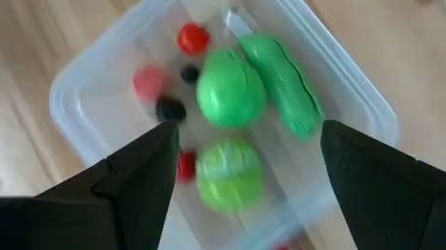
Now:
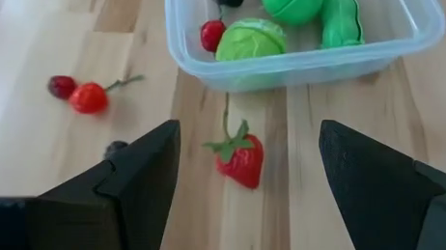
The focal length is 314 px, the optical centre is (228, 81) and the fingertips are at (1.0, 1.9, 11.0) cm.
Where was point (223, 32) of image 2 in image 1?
[194, 162]
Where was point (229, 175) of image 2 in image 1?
out of view
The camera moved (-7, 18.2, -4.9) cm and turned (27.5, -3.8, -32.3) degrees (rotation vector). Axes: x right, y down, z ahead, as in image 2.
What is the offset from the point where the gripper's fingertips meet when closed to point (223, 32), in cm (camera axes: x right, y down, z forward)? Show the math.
Same point in image 1: (194, 162)
Lens distortion: small
Without the rotation = (194, 162) rotated by (-27.5, 3.8, 32.3) degrees = (112, 313)
Shift in y = 313 - 32 = 281 px
Pixels from centre = 313 - 81 = 232 px
Depth = (focal length * move down - pixels from centre * move ahead) / shift = (314 * 18.2 - 232 * (-4.9)) / 281 = (5714.8 - (-1136.8)) / 281 = 6851.6 / 281 = 24.4 cm
Right of the camera = (x - centre x) * depth / focal length = (223 - 228) * 24.4 / 314 = -0.4 cm
Down from the camera = (y - centre y) * depth / focal length = (32 - 81) * 24.4 / 314 = -3.8 cm
From the fingertips = (right, down, depth) - fingertips = (-0.4, -3.8, 24.4) - (1.0, 1.9, 11.0) = (-1.4, -5.7, 13.4) cm
Between the fingers? no
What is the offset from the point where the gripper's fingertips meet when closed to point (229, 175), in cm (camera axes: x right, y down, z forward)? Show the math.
Same point in image 1: out of view, so can't triangulate
Depth ~ 20.3 cm
Right of the camera = (x - centre x) * depth / focal length = (229 - 228) * 20.3 / 314 = 0.1 cm
Down from the camera = (y - centre y) * depth / focal length = (175 - 81) * 20.3 / 314 = 6.1 cm
From the fingertips = (right, down, depth) - fingertips = (0.1, 6.1, 20.3) - (1.0, 1.9, 11.0) = (-0.9, 4.2, 9.3) cm
Between the fingers? no
